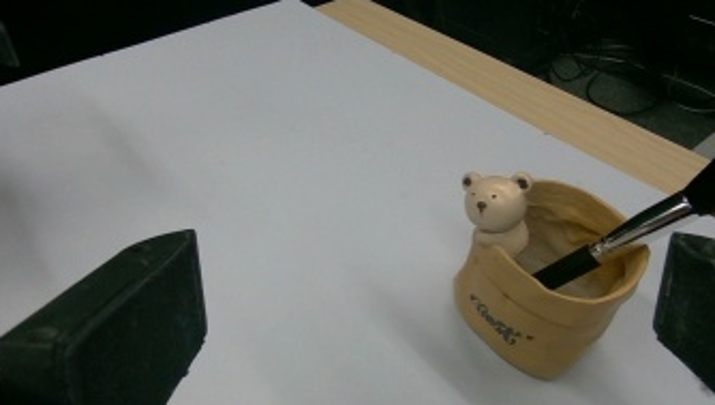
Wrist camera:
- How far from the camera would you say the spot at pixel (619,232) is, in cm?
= 20.1
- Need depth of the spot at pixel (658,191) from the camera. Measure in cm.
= 33.2
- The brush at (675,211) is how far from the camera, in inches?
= 7.3
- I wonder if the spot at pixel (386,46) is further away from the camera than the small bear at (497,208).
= yes
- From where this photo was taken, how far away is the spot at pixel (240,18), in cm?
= 58.2
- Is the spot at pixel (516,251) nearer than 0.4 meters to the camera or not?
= yes
